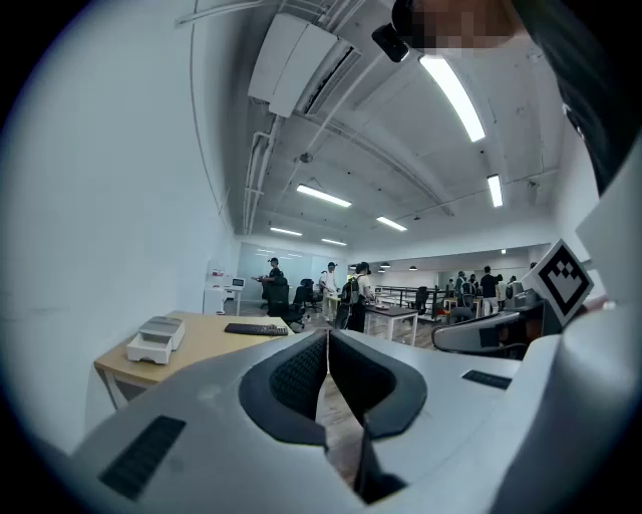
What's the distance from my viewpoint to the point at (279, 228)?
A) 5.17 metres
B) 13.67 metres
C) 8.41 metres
A
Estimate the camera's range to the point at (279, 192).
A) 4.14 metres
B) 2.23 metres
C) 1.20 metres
A
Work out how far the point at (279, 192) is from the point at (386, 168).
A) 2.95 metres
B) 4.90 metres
A
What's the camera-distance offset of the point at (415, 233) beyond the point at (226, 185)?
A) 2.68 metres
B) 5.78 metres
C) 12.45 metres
A
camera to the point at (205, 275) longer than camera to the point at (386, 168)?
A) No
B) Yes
A
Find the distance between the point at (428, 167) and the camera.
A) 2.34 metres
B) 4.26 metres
A
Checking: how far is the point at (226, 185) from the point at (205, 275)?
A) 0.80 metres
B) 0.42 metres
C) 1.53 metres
C
